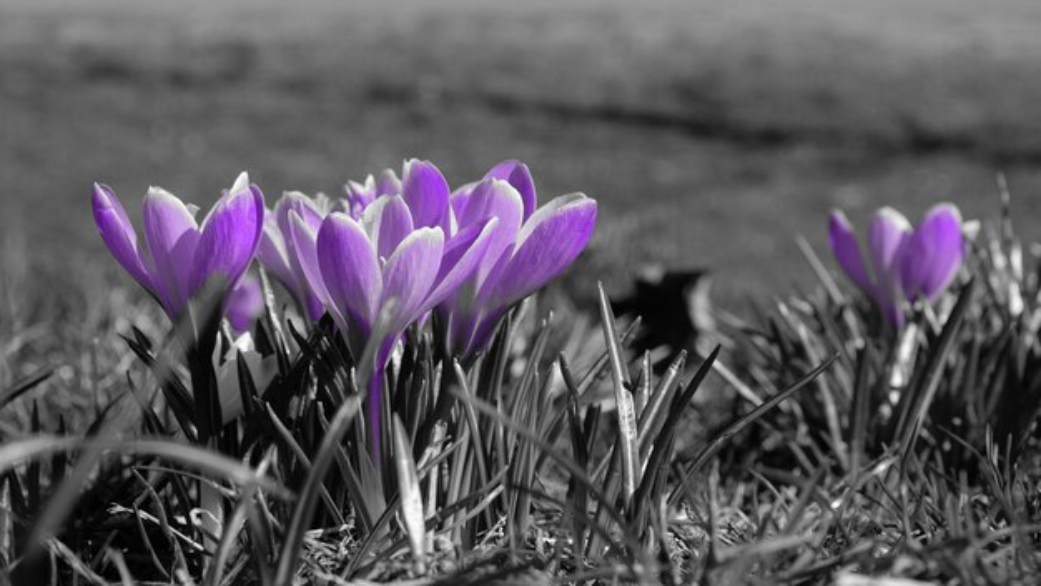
How far back from the lens is the spot at pixel (471, 308)?
1. 35.1 inches
2. 20.9 inches
3. 58.8 inches
2
What's the camera depth reading for the cluster of purple flowers at (363, 250)?
1. 19.6 inches
2. 40.8 inches
1
Does the crocus petal at (170, 247) sit beyond the 10 inches mark from the camera?
1. Yes
2. No
1
depth check: the spot at pixel (404, 278) beyond the spot at pixel (868, 270)?
1. No
2. Yes
1
What's the z-distance of the spot at pixel (493, 268) from the camera?
1. 12.1 inches
2. 20.6 inches
2
